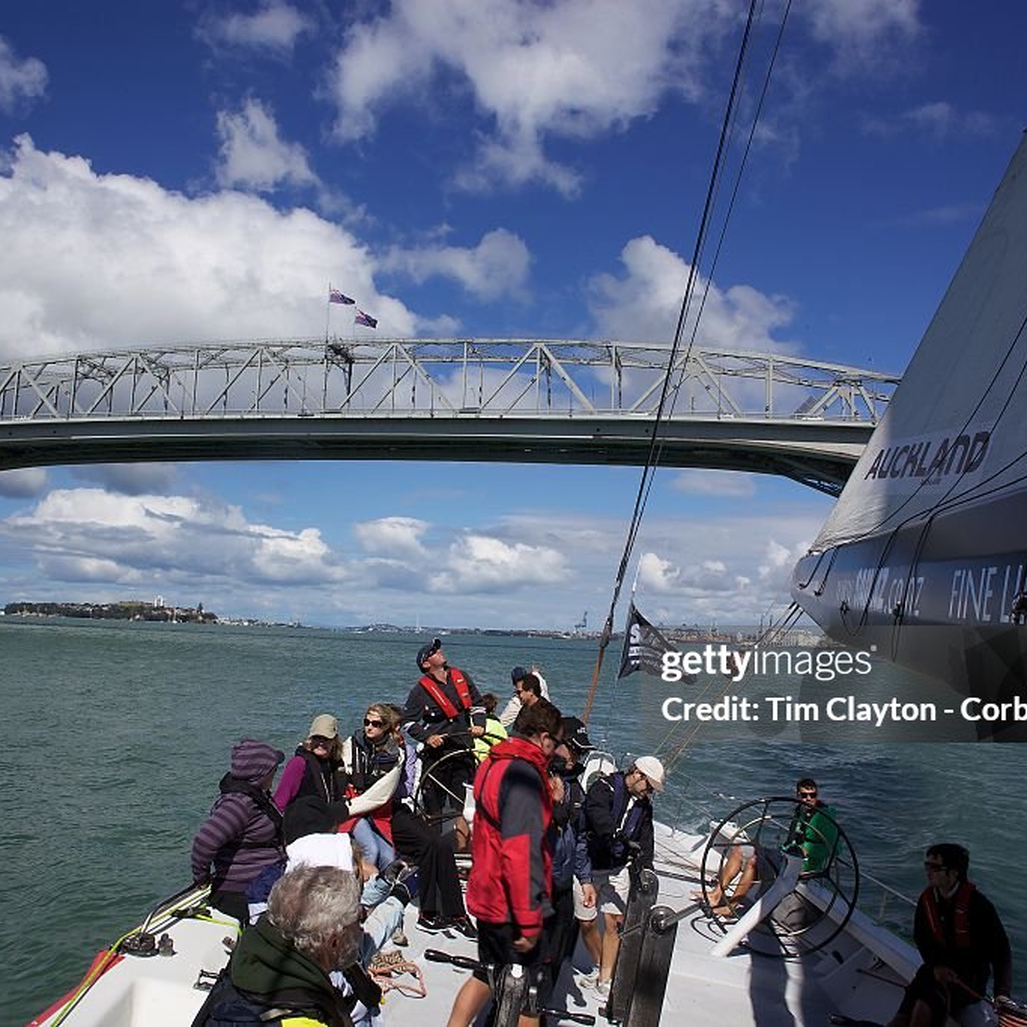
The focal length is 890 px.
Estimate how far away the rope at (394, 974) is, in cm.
507.8
